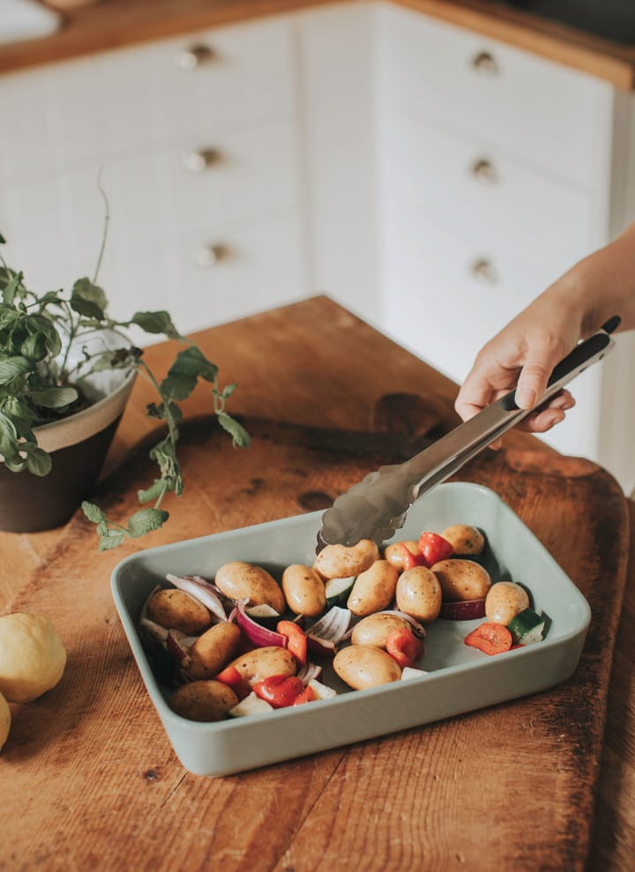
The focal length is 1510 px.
Q1. Could you work out the distance between the tongs @ (x=440, y=458) and the cabinet drawer @ (x=488, y=197), in cm?
A1. I'd say 120.0cm.

Q2. If you measured straight from the potato @ (x=265, y=663) to the point at (x=543, y=622) with a ruler, what would you get, in cm?
A2. 21.2cm

Q3. I'd like to know which is nearer the camera: the cabinet drawer @ (x=488, y=197) or the rectangular baking dish.
A3. The rectangular baking dish, I think.

Q4. The potato @ (x=265, y=663) is how far from the camera, in cm?
A4. Looks like 110.3cm.

Q5. depth of the tongs @ (x=440, y=458)
In cm, please.
A5. The tongs @ (x=440, y=458) sits about 118.3cm away.

